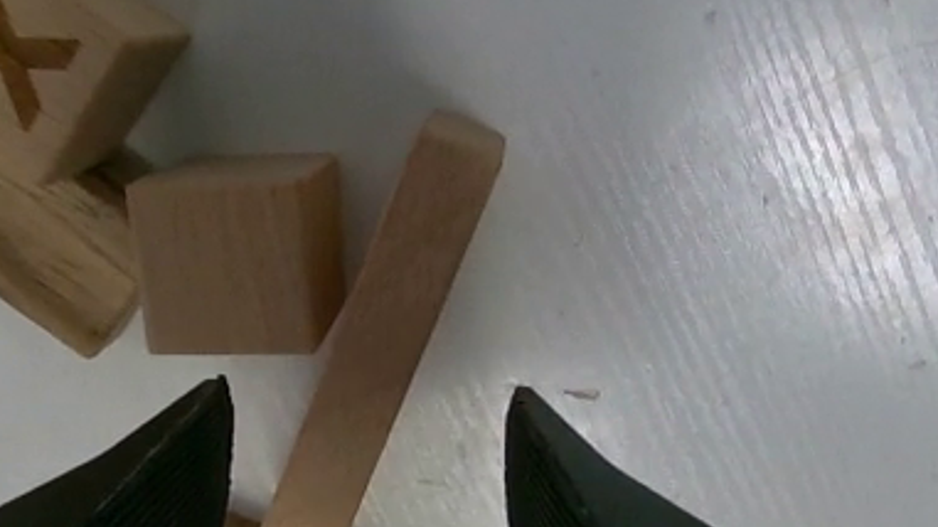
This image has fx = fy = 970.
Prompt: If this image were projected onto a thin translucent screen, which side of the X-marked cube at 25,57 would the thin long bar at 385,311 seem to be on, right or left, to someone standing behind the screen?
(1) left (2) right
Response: (1)

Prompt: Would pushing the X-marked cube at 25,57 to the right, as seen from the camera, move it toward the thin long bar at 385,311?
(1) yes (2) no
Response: (1)

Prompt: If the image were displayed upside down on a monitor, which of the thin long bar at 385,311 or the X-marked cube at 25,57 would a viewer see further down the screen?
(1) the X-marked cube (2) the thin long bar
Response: (1)

